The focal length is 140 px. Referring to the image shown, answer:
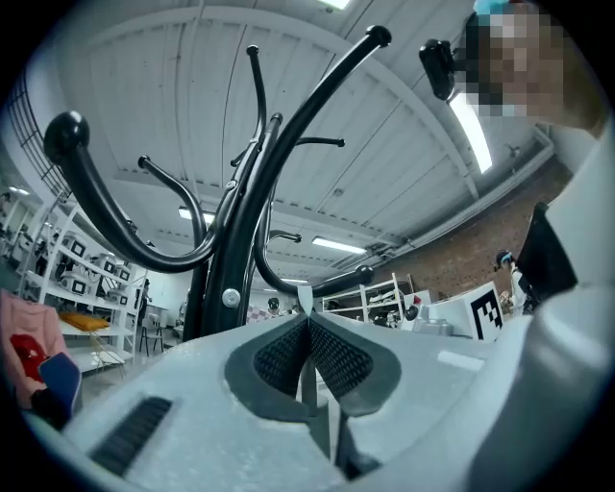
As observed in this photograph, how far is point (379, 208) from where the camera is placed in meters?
2.279

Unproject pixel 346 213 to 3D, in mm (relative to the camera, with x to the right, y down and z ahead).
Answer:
(666, -515, 2439)

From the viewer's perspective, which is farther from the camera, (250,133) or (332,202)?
(332,202)

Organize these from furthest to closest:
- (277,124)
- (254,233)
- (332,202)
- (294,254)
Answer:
(294,254) > (332,202) > (277,124) > (254,233)

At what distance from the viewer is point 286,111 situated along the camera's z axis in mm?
1075

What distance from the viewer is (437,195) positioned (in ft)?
6.243

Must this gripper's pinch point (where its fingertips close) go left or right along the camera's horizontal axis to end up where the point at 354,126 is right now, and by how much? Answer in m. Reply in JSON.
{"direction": "right", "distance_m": 0.459}

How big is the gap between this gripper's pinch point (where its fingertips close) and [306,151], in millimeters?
1735

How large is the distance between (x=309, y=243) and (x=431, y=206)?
2594mm

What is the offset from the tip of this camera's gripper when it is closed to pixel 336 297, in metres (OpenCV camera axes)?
(0.871, 1.593, 4.115)

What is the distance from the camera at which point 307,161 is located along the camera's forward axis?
1582 mm

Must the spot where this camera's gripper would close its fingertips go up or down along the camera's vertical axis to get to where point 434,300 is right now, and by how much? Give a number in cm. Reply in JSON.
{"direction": "down", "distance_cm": 96.3}

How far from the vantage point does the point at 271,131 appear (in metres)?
0.227

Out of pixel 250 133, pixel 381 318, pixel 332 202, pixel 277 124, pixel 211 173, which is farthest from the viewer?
pixel 381 318

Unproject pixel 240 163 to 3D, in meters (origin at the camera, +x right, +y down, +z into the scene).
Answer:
(-0.076, -0.090, 0.143)

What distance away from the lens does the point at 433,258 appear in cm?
245.8

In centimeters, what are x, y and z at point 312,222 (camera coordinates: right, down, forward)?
(7.8, -33.8, 230.0)

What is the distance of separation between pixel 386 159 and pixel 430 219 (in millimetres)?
1949

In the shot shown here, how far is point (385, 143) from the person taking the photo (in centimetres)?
132.7

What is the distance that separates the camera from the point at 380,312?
9.499 ft

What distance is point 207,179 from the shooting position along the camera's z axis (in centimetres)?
166.5

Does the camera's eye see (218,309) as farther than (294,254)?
No

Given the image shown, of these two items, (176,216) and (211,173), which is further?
(176,216)

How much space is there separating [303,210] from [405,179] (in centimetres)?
158.8

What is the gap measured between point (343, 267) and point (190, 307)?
13.184 ft

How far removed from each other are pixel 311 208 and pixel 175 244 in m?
3.601

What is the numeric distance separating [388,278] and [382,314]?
0.997m
